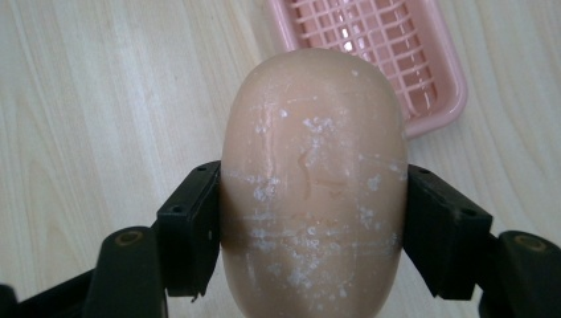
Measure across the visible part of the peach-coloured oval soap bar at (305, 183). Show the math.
Actual size ≈ 5.2 cm
Opposite edges: (221, 183), (405, 183)
Apparent size = 405 − 221 = 184 px
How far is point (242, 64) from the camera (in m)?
0.185
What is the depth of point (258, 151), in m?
0.074
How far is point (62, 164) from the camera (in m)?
0.183
